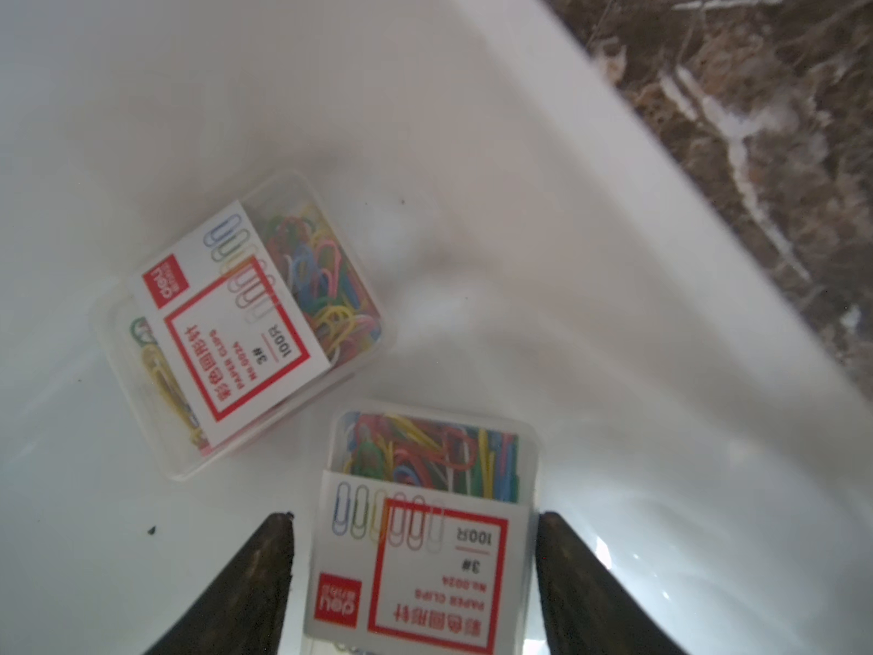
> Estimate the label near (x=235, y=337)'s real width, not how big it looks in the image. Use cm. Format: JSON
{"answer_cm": 3.5}
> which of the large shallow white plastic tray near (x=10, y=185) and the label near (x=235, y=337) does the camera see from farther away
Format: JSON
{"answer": "large shallow white plastic tray"}
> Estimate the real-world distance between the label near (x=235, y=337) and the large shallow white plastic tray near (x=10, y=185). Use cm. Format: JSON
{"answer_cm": 12.0}
